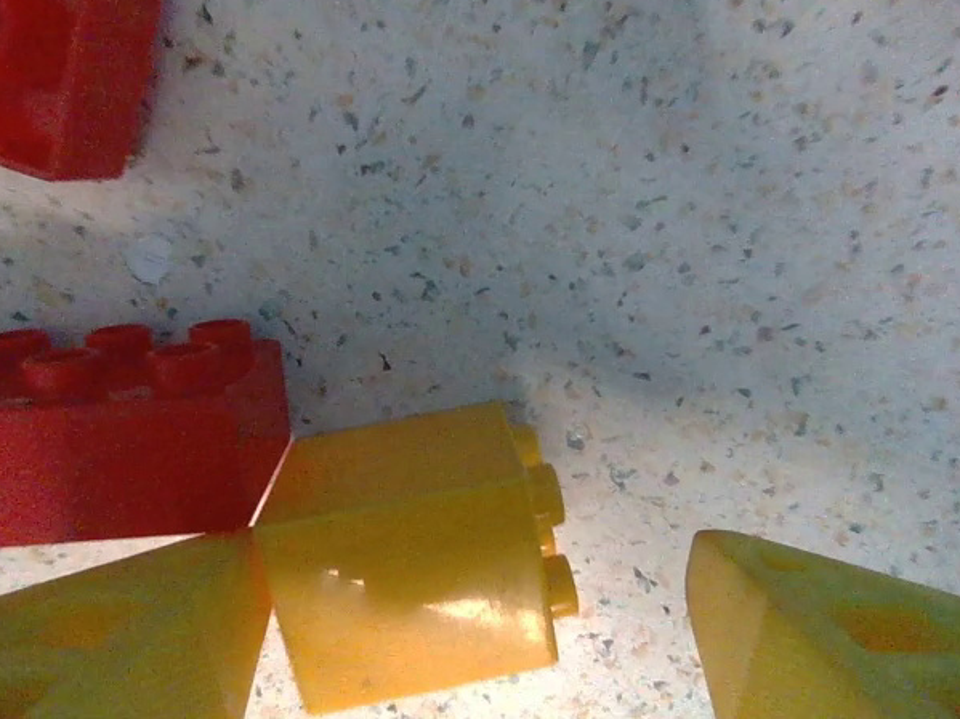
Nudge the long red lego seen at (108, 447) a little leftward in the picture: are the yellow lego seen at (414, 575) and the long red lego seen at (108, 447) then closer together or further apart?
=> Further apart
If a plate must go to the right of both the long red lego seen at (108, 447) and the yellow lego seen at (414, 575) in the image, which one must it go beside, the long red lego seen at (108, 447) or the yellow lego seen at (414, 575)?
=> The yellow lego
